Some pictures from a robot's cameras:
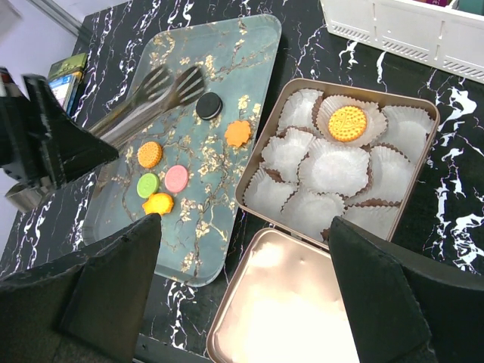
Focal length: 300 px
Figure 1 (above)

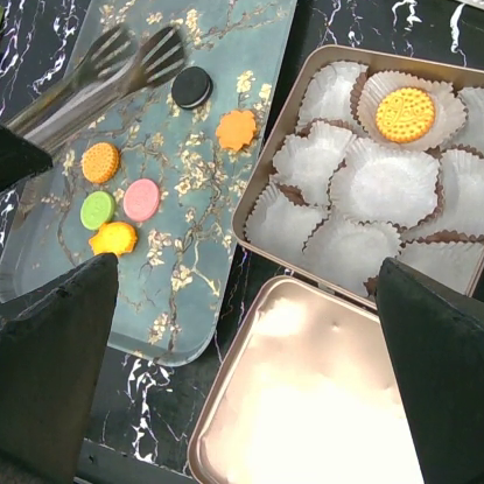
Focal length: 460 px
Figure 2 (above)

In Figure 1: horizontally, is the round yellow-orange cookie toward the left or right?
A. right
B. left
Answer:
A
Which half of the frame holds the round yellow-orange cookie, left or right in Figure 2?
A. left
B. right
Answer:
B
